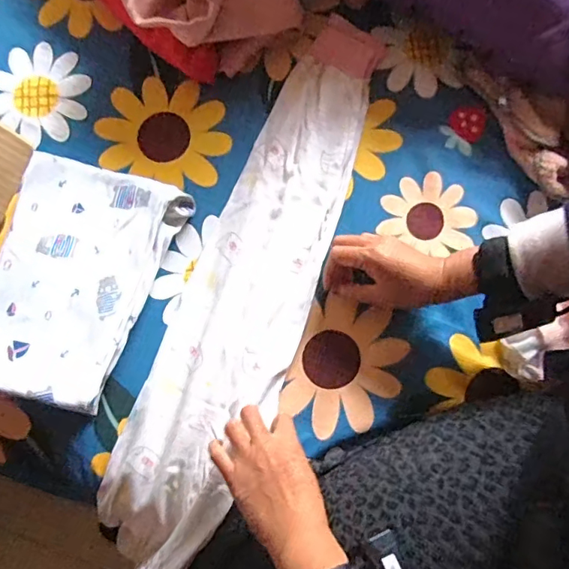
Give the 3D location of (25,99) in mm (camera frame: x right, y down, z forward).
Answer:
(-307, -215, 615)

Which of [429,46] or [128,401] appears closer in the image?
[128,401]

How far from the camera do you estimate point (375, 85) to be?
635mm

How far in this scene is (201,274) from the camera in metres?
0.57

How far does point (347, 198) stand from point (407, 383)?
0.725ft

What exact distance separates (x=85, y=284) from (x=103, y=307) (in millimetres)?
32

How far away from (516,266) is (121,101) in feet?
1.56

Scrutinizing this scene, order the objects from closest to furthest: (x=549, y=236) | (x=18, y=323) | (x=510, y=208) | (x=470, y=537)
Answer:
(x=470, y=537), (x=549, y=236), (x=18, y=323), (x=510, y=208)

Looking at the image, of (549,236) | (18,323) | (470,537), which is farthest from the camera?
(18,323)

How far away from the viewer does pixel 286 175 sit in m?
0.60

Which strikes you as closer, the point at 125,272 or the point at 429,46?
the point at 125,272

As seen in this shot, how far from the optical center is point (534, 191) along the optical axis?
23.32 inches

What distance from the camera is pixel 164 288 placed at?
1.881 ft

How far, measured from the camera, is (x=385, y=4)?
0.65 metres

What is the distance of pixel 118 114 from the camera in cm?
62.6

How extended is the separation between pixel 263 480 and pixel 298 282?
221 millimetres

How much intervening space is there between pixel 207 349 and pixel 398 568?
27.8cm

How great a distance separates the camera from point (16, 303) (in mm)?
522

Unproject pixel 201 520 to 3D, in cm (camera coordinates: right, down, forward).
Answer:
(-8.6, 24.6, 50.0)

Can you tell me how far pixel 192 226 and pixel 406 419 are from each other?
1.062ft

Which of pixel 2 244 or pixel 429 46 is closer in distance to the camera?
pixel 2 244

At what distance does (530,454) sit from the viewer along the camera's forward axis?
42.1 cm

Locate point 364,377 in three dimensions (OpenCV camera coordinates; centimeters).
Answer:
(8.6, 10.2, 54.7)
